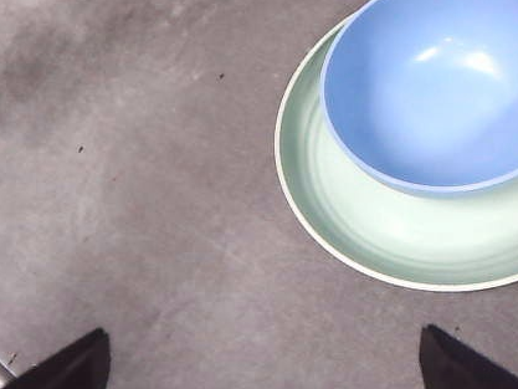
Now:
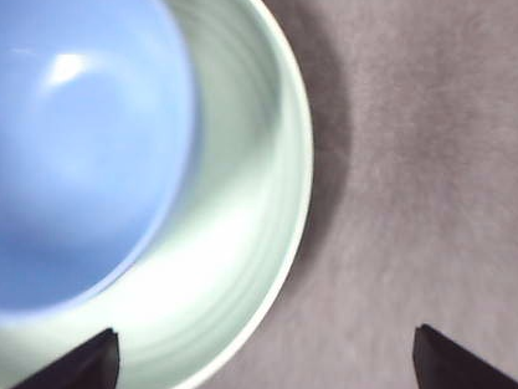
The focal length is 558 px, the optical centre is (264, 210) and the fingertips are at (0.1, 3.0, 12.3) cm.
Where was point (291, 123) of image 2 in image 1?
out of view
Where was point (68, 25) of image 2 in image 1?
[488, 37]
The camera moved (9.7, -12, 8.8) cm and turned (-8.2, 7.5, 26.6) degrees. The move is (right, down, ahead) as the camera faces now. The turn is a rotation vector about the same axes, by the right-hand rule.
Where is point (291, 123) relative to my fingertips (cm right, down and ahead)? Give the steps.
In image 1: out of view, so can't triangulate
Depth by eye ≈ 21.2 cm
Right of the camera = (x - centre x) × depth / focal length = (291 - 264) × 21.2 / 558 = 1.0 cm
Down from the camera = (y - centre y) × depth / focal length = (123 - 210) × 21.2 / 558 = -3.3 cm
From the fingertips = (right, down, depth) - fingertips = (1.0, -3.3, 21.2) - (0.1, 3.0, 12.3) = (0.9, -6.3, 8.9) cm
Between the fingers? no
